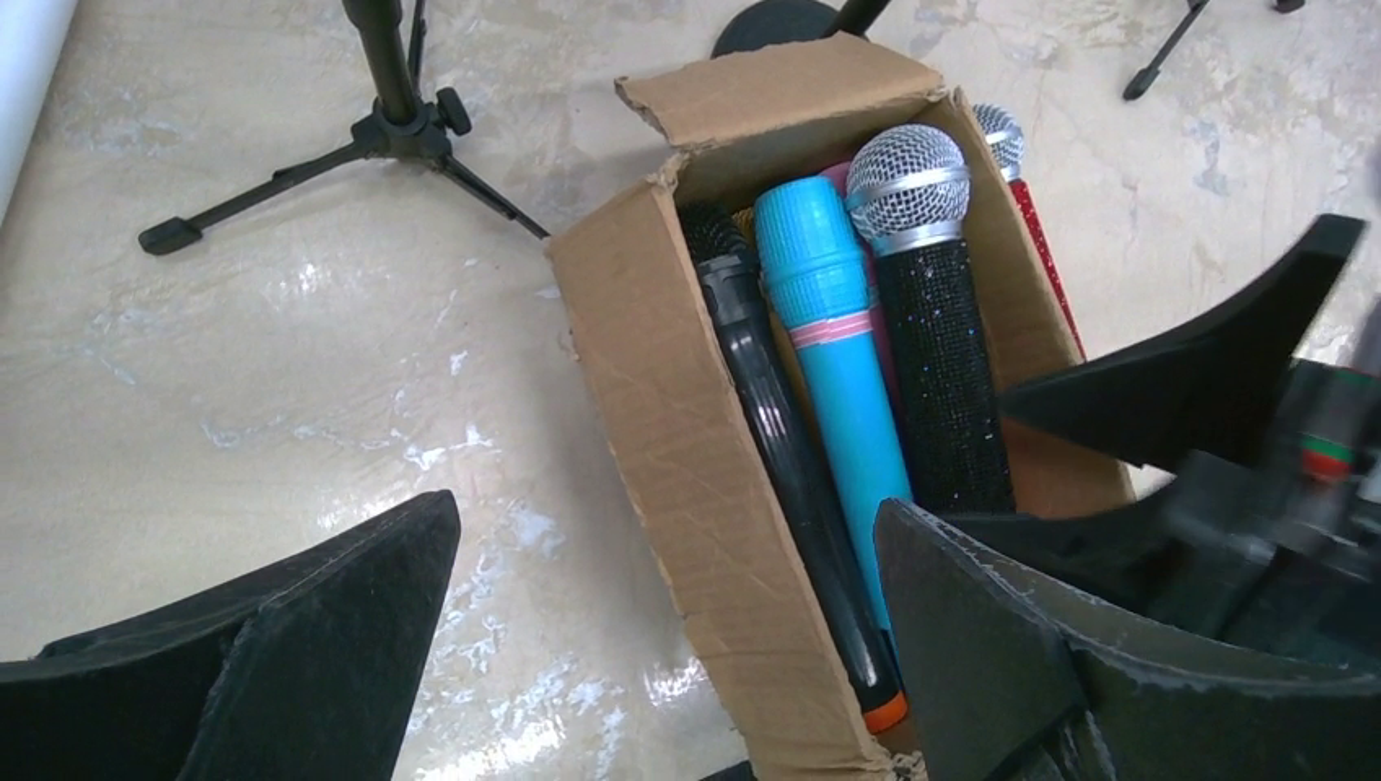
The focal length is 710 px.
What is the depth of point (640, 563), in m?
0.363
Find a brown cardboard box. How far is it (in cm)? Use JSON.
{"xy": [764, 114], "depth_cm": 26.3}
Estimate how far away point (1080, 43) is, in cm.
48.3
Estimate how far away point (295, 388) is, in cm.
32.8
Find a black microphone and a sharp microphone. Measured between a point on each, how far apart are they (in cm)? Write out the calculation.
Black microphone: pixel (727, 261), depth ≈ 30.3 cm
Sharp microphone: pixel (907, 174), depth ≈ 27.7 cm
Difference in the image plane ≈ 7.6 cm
Depth difference = 30.3 - 27.7 = 2.6 cm
Straight-line distance = √(difference in the image plane² + depth difference²) = √(7.6² + 2.6²) = 8.0 cm
